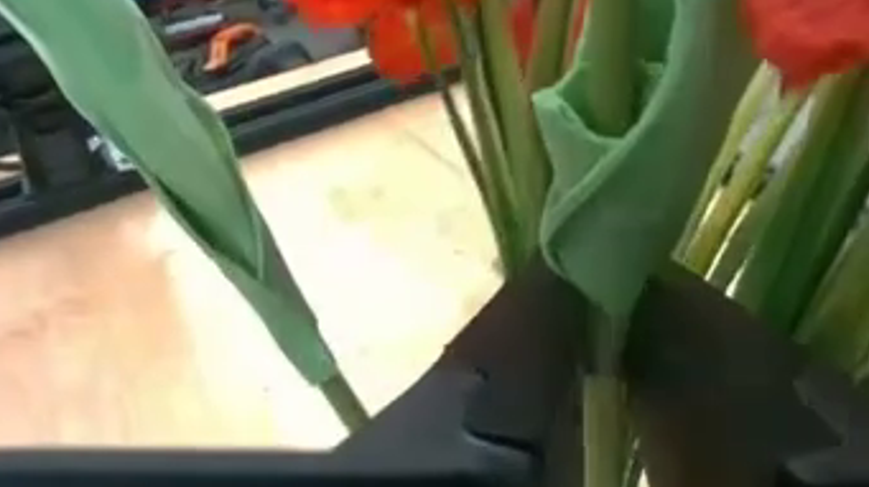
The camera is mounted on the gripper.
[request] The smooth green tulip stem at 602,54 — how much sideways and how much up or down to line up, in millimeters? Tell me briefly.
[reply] 2 millimeters left and 33 millimeters up, roughly.
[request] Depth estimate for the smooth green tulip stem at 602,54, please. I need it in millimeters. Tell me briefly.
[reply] About 87 millimeters from the camera.
